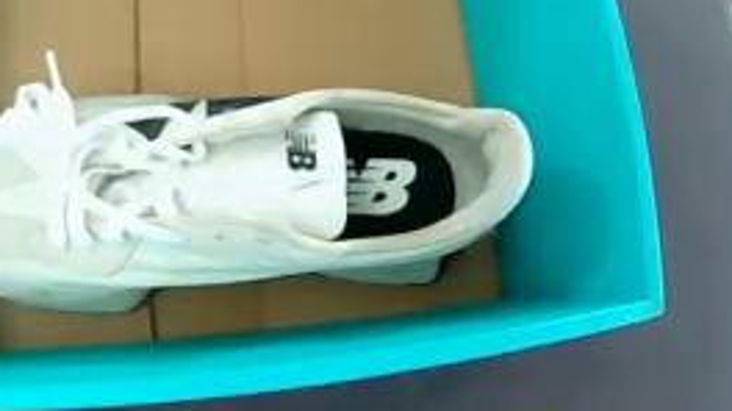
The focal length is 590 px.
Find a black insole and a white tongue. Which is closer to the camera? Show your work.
Black insole: pixel (400, 179), depth ≈ 27.4 cm
White tongue: pixel (284, 176), depth ≈ 22.6 cm
Comparison: 22.6 < 27.4
Closer: white tongue
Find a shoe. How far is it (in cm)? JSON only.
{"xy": [87, 204], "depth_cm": 22.2}
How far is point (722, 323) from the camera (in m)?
0.40
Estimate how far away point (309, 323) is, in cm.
32.6
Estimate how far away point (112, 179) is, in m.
0.23
